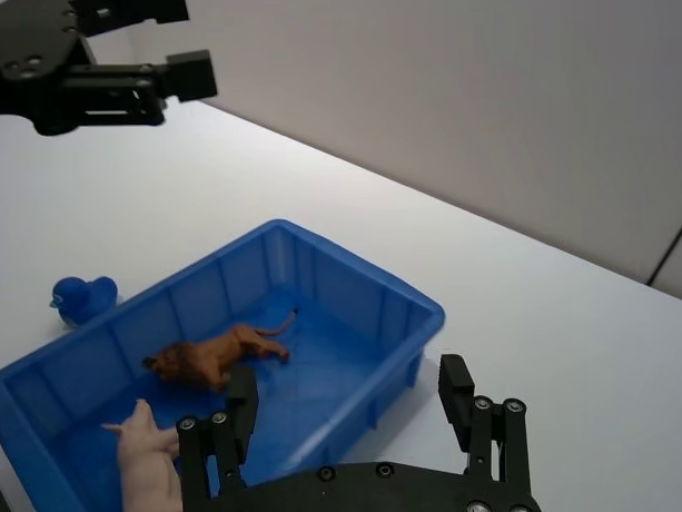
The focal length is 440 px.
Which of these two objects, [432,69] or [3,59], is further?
[432,69]

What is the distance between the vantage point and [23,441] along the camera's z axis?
229 mm

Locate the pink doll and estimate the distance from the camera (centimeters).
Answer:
(149,466), 25.1 centimeters

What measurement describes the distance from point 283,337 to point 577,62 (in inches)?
14.22

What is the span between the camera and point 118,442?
0.269 m

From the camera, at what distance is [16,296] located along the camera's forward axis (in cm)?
42.4

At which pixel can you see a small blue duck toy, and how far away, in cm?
[85, 297], 37.3 cm

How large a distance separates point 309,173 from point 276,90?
0.540 ft

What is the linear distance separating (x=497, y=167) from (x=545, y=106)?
84 millimetres

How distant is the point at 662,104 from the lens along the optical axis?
37.1cm

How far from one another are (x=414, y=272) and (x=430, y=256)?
0.032m

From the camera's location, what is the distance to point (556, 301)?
1.372ft

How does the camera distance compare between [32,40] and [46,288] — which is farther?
[46,288]

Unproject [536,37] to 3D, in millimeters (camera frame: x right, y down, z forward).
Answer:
(183, -205, 412)

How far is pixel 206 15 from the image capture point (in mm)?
699

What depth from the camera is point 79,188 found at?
0.570 metres

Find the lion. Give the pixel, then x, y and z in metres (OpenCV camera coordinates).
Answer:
(216, 352), at (-0.094, 0.072, 0.327)

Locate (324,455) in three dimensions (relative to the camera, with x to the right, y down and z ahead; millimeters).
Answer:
(-10, 121, 263)

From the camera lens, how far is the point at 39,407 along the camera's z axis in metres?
0.278

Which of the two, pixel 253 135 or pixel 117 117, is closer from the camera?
pixel 117 117

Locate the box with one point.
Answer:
(359, 268)
